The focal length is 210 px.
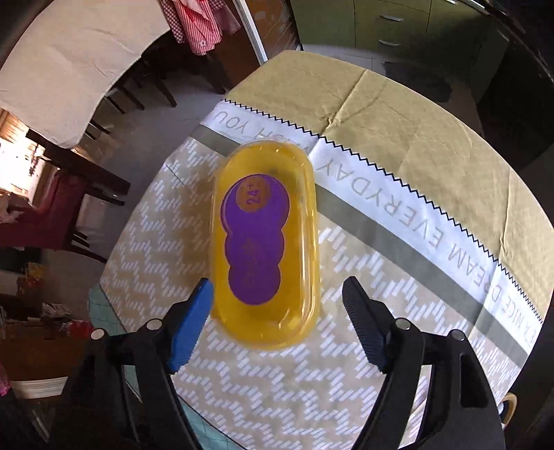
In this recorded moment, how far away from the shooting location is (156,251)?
19.9cm

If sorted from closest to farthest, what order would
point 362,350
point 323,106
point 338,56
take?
1. point 362,350
2. point 323,106
3. point 338,56

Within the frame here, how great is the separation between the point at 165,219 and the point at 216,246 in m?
0.095

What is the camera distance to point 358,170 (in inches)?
6.73

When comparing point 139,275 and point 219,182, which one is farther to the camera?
point 139,275

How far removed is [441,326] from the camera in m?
0.123

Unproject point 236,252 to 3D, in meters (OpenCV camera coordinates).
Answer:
(-0.026, 0.016, 0.143)

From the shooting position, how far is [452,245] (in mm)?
136

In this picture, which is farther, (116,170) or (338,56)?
(116,170)

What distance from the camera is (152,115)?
54.21 inches

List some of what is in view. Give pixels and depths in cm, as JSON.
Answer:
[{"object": "patterned tablecloth", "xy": [398, 214], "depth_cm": 15.5}]

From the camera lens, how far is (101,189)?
1062 mm

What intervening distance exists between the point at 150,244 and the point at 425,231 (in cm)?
26.6

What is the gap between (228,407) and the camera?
0.146 m

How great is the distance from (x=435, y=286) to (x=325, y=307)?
0.095 metres

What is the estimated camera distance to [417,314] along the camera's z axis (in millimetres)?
133

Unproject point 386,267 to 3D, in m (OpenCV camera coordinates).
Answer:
(0.087, 0.030, 0.148)

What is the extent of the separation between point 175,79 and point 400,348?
2202 millimetres
